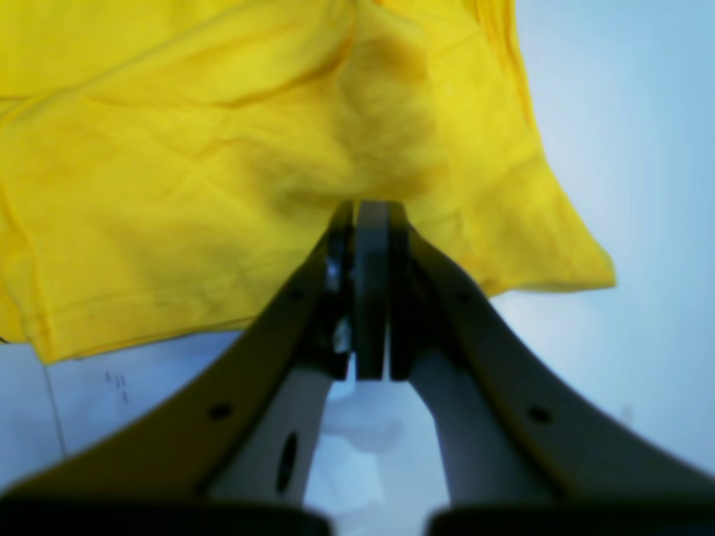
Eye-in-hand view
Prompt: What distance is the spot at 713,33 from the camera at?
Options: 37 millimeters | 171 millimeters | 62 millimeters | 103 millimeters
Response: 171 millimeters

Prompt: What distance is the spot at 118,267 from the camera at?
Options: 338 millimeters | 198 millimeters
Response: 198 millimeters

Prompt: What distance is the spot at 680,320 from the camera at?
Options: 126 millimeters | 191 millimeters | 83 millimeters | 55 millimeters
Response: 191 millimeters

